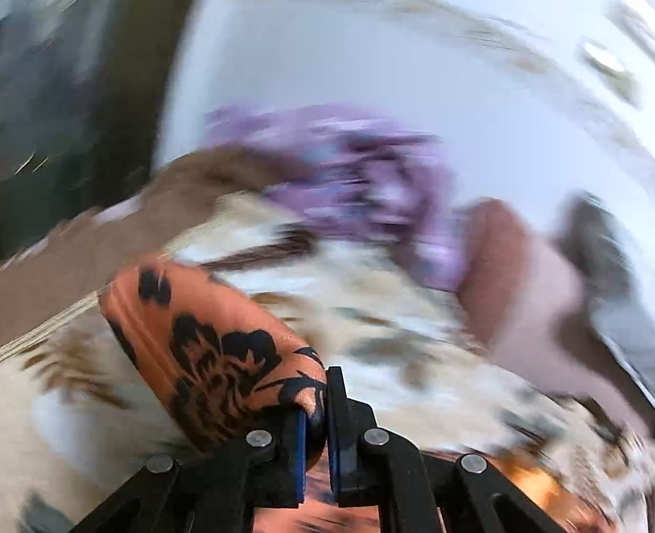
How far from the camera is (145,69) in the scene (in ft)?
1.992

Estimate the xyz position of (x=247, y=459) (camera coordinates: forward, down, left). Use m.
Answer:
(0.060, 0.044, 0.018)

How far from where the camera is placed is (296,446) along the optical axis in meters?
0.070

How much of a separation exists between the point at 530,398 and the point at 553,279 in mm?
212

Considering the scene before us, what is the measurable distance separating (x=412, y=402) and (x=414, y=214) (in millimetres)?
251

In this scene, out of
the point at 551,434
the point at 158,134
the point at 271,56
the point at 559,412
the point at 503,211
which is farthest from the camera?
the point at 158,134

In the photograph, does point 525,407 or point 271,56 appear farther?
point 271,56

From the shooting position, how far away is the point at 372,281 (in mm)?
440

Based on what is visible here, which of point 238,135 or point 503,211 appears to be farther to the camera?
point 503,211

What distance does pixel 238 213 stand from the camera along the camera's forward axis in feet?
1.464

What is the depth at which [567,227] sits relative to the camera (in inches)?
24.29

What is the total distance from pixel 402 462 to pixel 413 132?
1.515 ft

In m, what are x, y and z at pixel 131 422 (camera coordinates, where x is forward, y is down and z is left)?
(0.189, 0.118, 0.152)

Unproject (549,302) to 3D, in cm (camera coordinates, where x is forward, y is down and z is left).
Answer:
(45.1, 5.2, -38.7)

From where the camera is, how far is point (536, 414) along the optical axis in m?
0.383

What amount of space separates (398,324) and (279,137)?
0.310 metres

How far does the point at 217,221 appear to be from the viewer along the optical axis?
1.422ft

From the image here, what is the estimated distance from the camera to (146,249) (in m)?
0.341

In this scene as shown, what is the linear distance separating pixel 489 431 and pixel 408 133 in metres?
0.426

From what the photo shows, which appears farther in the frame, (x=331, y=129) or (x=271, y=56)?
(x=271, y=56)

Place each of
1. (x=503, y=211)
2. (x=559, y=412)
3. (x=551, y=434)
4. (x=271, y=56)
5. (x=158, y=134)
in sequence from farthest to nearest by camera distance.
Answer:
1. (x=158, y=134)
2. (x=271, y=56)
3. (x=503, y=211)
4. (x=559, y=412)
5. (x=551, y=434)

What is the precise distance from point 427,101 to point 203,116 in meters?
0.637

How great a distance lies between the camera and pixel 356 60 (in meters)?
0.644
